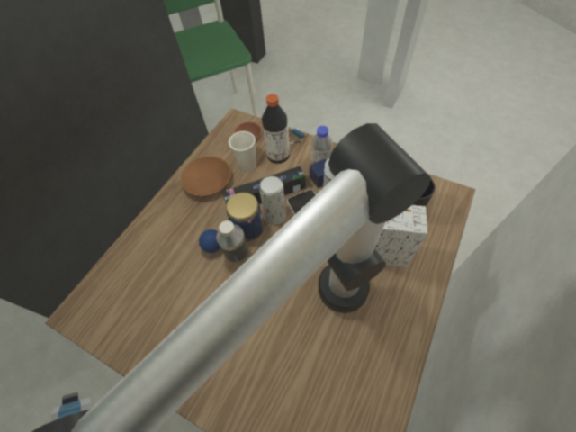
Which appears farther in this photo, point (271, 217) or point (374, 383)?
point (271, 217)

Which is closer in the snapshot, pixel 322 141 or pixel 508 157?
pixel 322 141

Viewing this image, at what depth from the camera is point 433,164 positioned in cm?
179.5

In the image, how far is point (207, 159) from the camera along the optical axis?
0.932 metres

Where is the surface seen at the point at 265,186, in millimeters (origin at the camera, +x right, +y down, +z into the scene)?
(-51, -65, 738)

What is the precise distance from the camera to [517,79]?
83.55 inches

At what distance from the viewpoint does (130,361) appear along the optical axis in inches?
27.03

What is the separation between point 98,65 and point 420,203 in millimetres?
817

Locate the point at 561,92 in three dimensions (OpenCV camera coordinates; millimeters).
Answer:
(1665, -754, 2041)

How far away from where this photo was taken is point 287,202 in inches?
34.23

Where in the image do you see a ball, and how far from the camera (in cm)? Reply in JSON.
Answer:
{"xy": [209, 241], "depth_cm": 76.5}

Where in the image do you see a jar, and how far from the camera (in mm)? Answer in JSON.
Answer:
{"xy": [246, 214], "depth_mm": 737}

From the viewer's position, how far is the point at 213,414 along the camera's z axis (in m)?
0.629

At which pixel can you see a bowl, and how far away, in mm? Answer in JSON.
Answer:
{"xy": [206, 175], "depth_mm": 932}

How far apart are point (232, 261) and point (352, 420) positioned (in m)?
0.399

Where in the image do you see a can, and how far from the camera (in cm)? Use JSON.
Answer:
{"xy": [273, 200], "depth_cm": 74.5}

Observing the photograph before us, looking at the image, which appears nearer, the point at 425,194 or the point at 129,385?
the point at 129,385

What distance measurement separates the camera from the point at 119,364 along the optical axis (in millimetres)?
684

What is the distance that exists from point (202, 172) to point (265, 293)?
657mm

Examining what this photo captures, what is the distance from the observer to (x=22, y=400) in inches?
50.65

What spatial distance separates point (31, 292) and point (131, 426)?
0.734 metres
